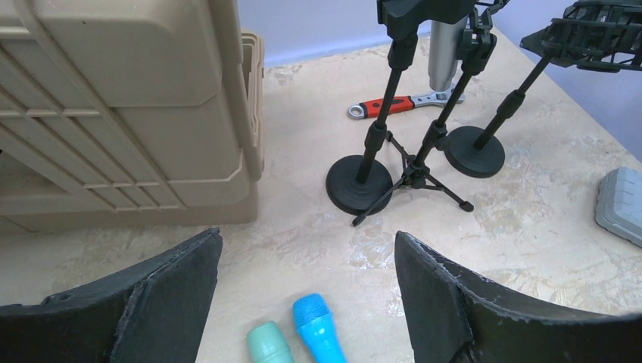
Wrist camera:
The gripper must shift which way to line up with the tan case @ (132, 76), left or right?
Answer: I'm going with left.
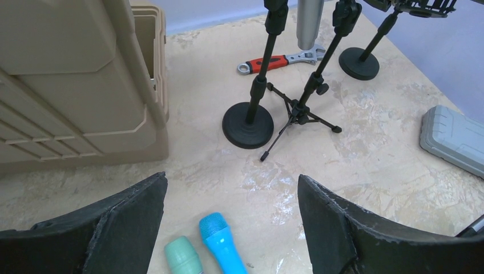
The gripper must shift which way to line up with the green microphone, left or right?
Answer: I'm going with left.
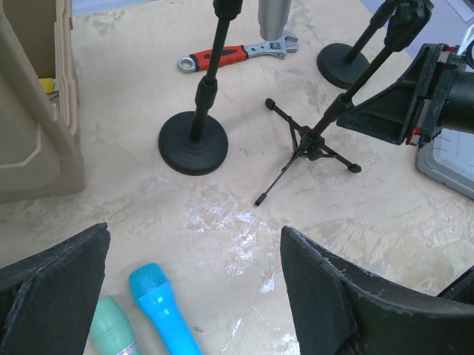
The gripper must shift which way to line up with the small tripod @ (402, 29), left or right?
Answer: I'm going with right.
